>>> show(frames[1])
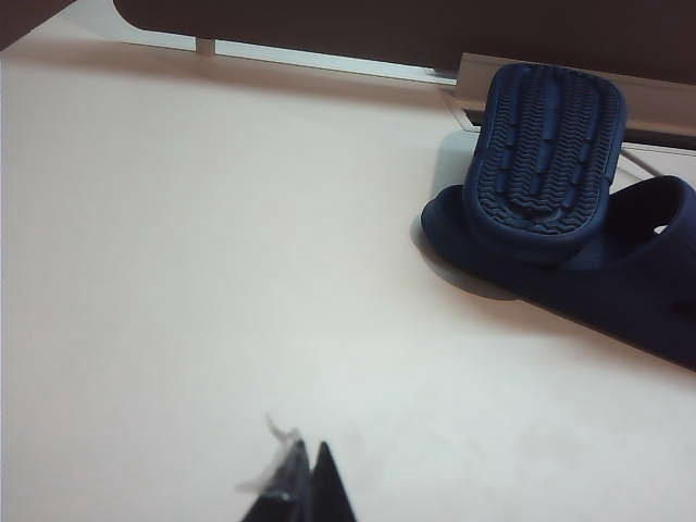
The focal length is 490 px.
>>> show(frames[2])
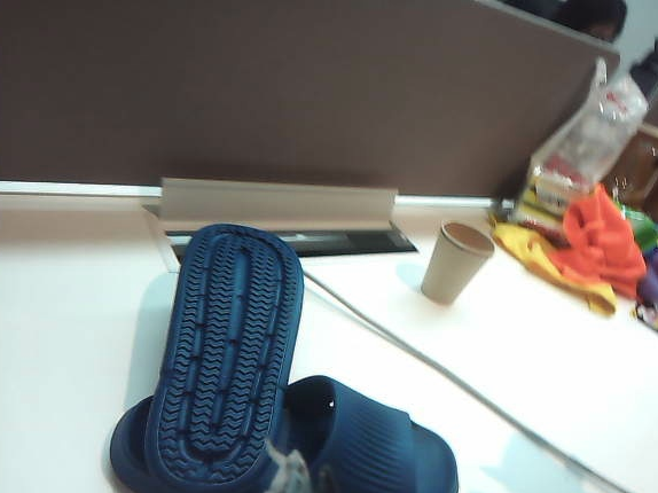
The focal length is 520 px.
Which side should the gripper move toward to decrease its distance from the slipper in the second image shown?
left

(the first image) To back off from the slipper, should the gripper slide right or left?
left

